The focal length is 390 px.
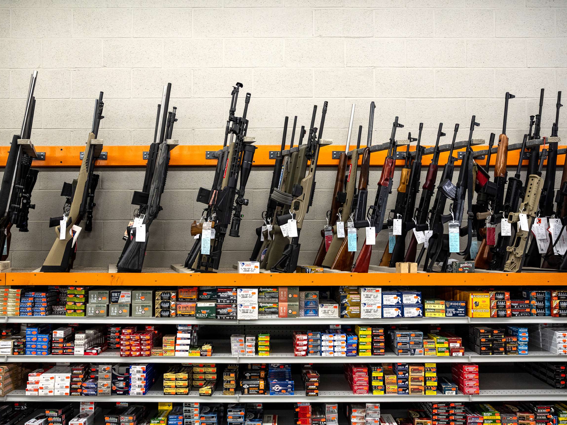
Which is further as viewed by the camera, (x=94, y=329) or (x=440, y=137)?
(x=440, y=137)

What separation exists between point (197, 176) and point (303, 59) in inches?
63.1

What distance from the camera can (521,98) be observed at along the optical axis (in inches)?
160

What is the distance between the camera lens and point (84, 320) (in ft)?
9.53

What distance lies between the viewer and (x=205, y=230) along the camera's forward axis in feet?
9.90

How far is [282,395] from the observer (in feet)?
9.61

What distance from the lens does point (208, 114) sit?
3938 millimetres

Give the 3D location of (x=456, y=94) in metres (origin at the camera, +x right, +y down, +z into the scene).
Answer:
(1.77, -1.21, 4.05)

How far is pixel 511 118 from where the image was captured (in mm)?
4067

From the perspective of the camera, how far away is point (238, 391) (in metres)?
2.98

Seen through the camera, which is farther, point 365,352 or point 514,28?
point 514,28

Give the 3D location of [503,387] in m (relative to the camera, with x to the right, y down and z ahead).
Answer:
(1.73, 1.38, 3.12)

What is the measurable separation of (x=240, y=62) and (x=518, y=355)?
3.56 metres

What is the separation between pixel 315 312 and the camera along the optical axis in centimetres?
302

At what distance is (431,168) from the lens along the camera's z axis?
3478 mm

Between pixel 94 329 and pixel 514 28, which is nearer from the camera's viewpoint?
pixel 94 329

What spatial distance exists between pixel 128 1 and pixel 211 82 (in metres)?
1.19

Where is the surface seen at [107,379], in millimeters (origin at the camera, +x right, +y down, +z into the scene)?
(-1312, 1249, 2906)

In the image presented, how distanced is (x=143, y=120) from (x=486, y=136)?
3476mm

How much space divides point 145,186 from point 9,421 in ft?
6.87

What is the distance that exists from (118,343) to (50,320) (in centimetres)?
52
